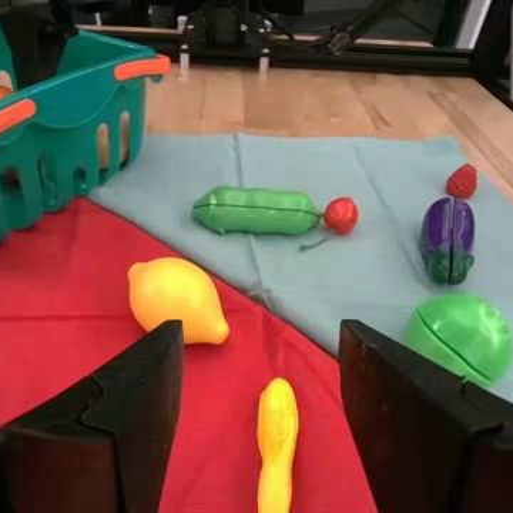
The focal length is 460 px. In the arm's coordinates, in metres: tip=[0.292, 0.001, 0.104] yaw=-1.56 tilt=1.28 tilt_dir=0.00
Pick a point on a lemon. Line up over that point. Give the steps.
Lemon: pixel (175, 298)
Spot straight below the gripper: below the image
Offset right in the image ≈ -0.030 m
Offset up in the image ≈ 0.097 m
Image right, in the arm's axes = (cos(yaw), sin(yaw)) = (cos(-1.56), sin(-1.56)) = (0.011, -1.000)
Image up, in the arm's axes = (-sin(yaw), cos(yaw)) = (1.000, 0.011)
Move = offset right × image right + offset up × image up = -0.030 × (0.011, -1.000) + 0.097 × (1.000, 0.011) = (0.097, 0.031) m
Target = tip + move = (0.292, 0.001) + (0.097, 0.031) = (0.389, 0.032) m
Distance to move = √(0.097² + 0.031²) = 0.102 m
Already lined up (within 0.02 m)? 0.102 ≥ 0.02, so no
